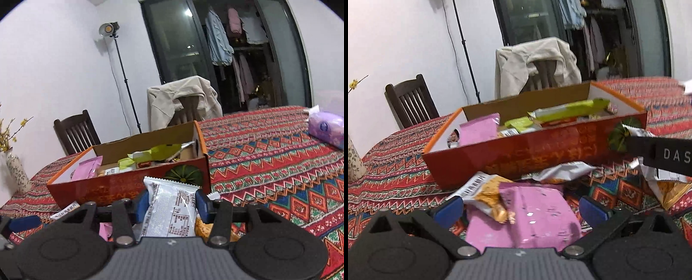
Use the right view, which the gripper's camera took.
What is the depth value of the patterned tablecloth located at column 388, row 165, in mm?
411
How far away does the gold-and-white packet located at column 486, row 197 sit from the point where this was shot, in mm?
185
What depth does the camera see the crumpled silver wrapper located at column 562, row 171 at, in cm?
20.0
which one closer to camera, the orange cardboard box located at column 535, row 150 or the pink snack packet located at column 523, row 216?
pink snack packet
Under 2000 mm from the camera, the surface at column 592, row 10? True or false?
False
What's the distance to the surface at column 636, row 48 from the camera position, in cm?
185.7
